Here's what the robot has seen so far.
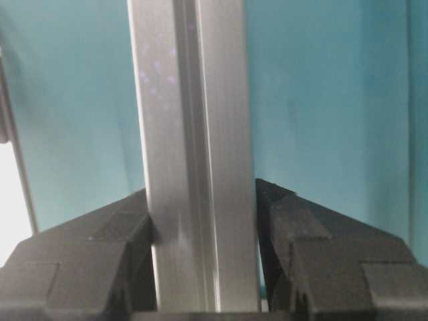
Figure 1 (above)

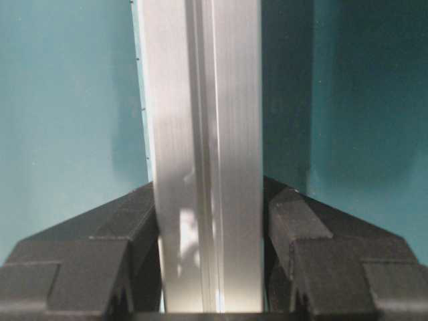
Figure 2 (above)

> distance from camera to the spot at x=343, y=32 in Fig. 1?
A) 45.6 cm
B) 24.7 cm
A
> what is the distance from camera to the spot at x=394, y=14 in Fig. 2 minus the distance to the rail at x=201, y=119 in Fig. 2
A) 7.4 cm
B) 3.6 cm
B
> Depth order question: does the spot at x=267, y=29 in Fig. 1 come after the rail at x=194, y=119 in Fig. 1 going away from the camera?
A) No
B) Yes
B
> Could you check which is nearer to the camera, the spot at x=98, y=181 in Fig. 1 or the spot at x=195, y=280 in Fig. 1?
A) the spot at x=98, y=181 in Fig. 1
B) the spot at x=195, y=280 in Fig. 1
B
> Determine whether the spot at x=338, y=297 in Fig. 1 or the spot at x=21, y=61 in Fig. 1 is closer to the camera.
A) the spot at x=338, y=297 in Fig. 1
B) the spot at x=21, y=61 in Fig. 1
A
